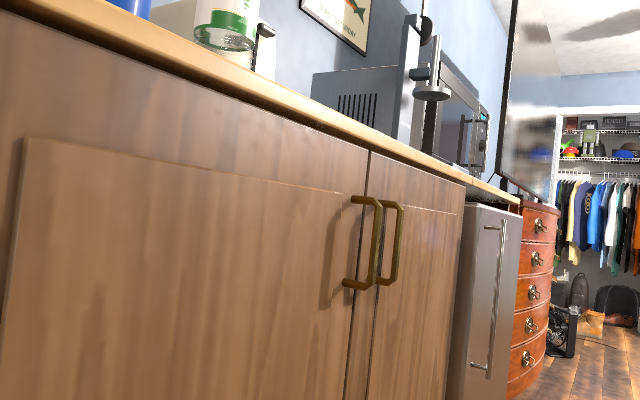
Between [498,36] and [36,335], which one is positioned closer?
[36,335]

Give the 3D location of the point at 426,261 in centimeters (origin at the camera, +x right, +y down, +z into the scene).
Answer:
(18.1, 10.5, 75.0)

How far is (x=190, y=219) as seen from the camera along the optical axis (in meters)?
0.324

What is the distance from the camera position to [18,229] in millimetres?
231

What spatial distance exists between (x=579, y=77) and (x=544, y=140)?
260.4cm

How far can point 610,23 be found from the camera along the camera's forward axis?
131.39 inches

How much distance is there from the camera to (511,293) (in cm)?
130.2

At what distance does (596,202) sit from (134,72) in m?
5.022

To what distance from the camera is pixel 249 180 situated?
0.373 metres

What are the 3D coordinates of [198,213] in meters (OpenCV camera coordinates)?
(-0.091, 0.010, 0.330)

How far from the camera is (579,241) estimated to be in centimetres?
455.3

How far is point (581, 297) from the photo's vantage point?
15.193 ft

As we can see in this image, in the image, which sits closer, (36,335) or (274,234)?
(36,335)

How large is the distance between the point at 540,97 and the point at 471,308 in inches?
64.96

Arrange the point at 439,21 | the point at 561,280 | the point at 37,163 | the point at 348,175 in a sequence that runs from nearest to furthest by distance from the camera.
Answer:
1. the point at 37,163
2. the point at 348,175
3. the point at 439,21
4. the point at 561,280

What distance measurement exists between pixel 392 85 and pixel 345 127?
2.331 feet

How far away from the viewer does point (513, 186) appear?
447.5cm

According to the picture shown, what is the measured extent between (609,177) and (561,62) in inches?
59.74

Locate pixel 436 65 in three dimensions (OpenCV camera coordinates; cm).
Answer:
(24.7, -28.5, 93.3)

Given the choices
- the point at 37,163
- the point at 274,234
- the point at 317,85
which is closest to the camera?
the point at 37,163

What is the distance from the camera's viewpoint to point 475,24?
2949mm

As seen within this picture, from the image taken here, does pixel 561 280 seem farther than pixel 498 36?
Yes

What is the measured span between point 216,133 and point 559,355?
323.4 centimetres
